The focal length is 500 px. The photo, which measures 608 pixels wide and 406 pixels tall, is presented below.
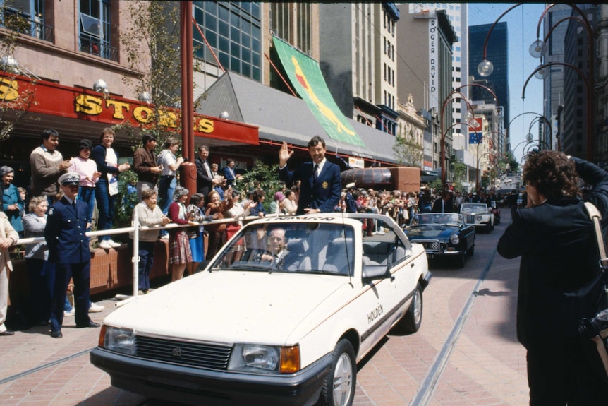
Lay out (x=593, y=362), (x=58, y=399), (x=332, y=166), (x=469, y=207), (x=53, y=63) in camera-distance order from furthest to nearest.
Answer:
1. (x=469, y=207)
2. (x=53, y=63)
3. (x=332, y=166)
4. (x=58, y=399)
5. (x=593, y=362)

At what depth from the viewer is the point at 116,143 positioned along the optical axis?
52.6ft

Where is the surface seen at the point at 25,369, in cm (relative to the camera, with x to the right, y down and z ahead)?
(-270, 161, 487)

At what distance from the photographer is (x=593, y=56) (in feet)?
45.5

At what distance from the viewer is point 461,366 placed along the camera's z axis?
5059 millimetres

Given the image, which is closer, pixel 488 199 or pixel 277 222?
pixel 277 222

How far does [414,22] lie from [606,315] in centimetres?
7987

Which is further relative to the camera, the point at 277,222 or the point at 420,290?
the point at 420,290

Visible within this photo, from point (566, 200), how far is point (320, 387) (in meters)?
1.99

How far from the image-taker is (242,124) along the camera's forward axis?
696 inches

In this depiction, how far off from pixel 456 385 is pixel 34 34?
9.29 metres

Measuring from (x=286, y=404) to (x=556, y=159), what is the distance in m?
2.25

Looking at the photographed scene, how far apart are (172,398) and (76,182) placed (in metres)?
3.41

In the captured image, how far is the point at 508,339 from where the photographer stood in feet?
19.7

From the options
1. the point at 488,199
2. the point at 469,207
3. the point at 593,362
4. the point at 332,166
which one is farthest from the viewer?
the point at 488,199

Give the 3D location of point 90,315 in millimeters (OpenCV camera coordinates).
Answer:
(-2955, 1553, 6957)

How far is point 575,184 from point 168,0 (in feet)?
10.7

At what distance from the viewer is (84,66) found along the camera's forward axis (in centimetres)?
1100

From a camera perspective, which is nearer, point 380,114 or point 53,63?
point 53,63

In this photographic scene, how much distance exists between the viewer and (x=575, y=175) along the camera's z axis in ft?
10.1

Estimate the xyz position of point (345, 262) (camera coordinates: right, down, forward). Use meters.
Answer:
(0.38, 0.53, 4.49)

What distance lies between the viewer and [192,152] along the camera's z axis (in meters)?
8.47

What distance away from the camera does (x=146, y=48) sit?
32.6 feet
